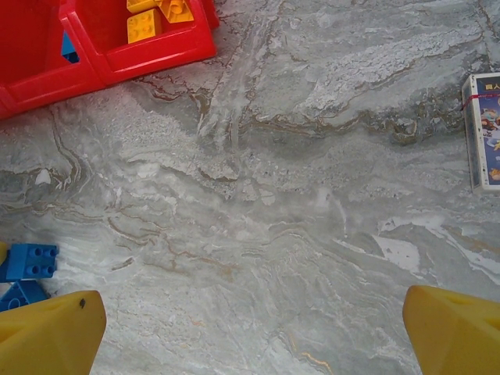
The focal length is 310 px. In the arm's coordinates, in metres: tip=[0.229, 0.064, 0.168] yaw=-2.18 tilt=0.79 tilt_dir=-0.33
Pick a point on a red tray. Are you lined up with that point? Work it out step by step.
Red tray: pixel (140, 60)
Going straight down, the gripper lands at: (307, 291)
Gap right in the image ≈ -0.139 m
Gap up in the image ≈ 0.213 m
Image right, in the arm's axes = (cos(yaw), sin(yaw)) = (cos(-2.18), sin(-2.18)) = (-0.572, -0.820)
Image up, in the arm's axes = (-sin(yaw), cos(yaw)) = (0.820, -0.572)
Move = gap right · image right + gap up · image up = -0.139 · (-0.572, -0.820) + 0.213 · (0.820, -0.572) = (0.254, -0.008) m
New position = tip + move = (0.229, 0.064) + (0.254, -0.008) = (0.483, 0.056) m
Length of the move = √(0.254² + (-0.008)²) = 0.254 m
Lined up (within 0.02 m)? 0.254 ≥ 0.02, so no
